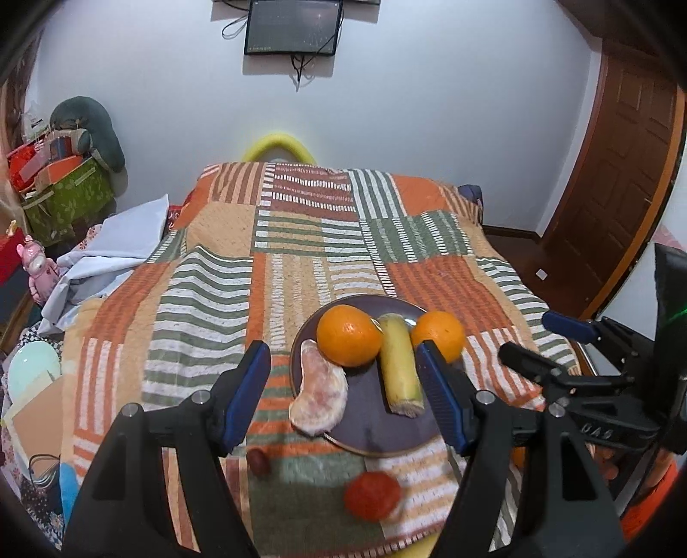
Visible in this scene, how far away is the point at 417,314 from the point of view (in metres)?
0.32

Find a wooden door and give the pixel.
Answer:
(623, 172)

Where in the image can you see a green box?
[68,198]

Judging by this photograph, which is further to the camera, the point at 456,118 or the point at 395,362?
the point at 456,118

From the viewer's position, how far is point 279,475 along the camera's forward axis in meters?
0.18

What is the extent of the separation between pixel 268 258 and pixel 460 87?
4.509 ft

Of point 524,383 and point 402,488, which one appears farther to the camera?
point 524,383

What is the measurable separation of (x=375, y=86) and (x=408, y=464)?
1.36 m

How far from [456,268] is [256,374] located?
1.423 ft

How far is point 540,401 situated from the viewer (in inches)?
10.18

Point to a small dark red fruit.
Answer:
(259,462)

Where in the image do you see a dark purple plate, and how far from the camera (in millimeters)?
[369, 421], 232 millimeters

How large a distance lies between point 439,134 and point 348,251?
1185 mm

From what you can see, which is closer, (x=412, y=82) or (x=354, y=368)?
(x=354, y=368)

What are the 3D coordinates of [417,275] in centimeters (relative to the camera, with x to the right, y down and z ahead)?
(12.2, -0.2, 43.3)

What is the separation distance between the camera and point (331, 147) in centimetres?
121.4

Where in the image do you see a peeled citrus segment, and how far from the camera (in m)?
[320, 395], 0.221 m

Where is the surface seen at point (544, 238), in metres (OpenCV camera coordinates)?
(1.685, -0.327, 1.744)

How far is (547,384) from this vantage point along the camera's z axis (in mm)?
108

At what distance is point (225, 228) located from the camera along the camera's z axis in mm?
410

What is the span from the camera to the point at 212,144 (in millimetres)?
1068

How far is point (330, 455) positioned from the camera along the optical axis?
20.2 centimetres

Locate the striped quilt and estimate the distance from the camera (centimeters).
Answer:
(301, 241), 44.4 centimeters
